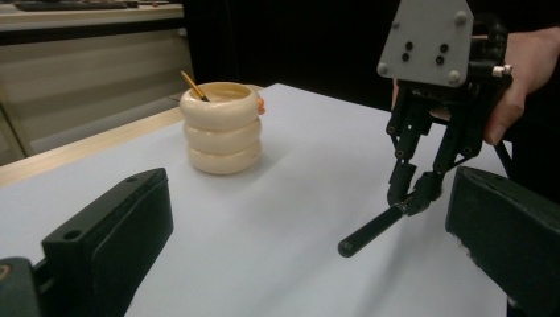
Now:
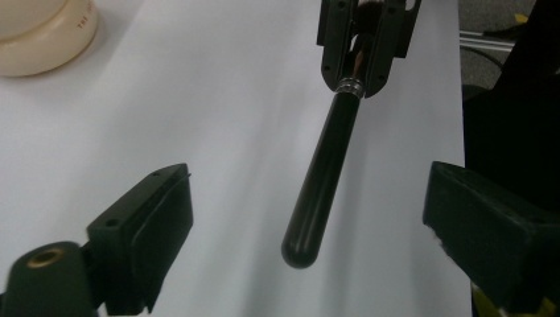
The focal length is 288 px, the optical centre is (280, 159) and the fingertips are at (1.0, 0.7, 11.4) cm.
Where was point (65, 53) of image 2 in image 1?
[237, 167]
